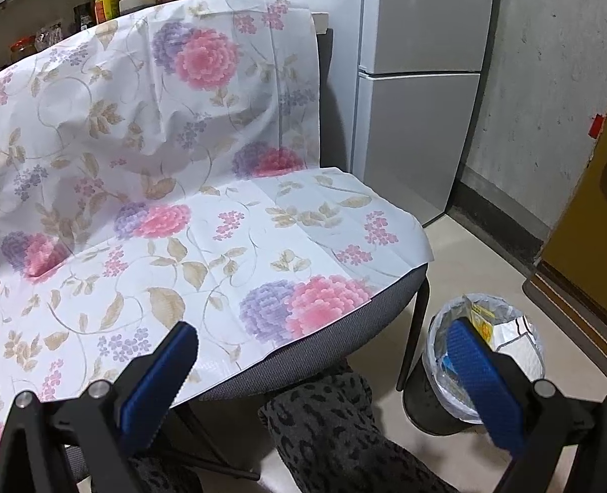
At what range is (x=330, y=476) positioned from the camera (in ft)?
0.843

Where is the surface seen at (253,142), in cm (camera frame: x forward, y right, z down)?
(54.8, -9.4, -19.2)

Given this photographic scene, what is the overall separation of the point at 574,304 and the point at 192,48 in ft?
4.478

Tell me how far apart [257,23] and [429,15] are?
1.300 feet

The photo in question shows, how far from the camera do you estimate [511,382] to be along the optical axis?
65 millimetres

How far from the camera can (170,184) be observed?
0.517m

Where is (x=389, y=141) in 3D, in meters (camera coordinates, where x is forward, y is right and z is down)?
(0.709, 0.210, -0.258)

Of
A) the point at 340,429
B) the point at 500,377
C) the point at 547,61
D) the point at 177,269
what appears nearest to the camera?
the point at 500,377

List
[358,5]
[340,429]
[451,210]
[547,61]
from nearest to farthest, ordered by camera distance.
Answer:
1. [340,429]
2. [358,5]
3. [547,61]
4. [451,210]

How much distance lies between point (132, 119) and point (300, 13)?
13.78 inches

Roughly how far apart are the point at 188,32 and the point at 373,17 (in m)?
0.351

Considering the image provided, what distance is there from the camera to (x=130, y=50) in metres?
0.360

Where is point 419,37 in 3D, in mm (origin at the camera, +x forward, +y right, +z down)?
(546, 255, -472)

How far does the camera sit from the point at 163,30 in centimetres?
37.5

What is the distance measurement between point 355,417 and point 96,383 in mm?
316

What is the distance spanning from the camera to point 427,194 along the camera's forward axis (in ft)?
3.239

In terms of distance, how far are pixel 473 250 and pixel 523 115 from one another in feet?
1.750

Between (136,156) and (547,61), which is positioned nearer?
(136,156)

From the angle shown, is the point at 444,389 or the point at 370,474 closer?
the point at 370,474

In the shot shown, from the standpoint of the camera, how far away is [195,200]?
0.530 meters

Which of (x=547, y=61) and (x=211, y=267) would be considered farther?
(x=547, y=61)

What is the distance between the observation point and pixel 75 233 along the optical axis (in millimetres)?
434

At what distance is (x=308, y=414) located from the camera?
304 millimetres
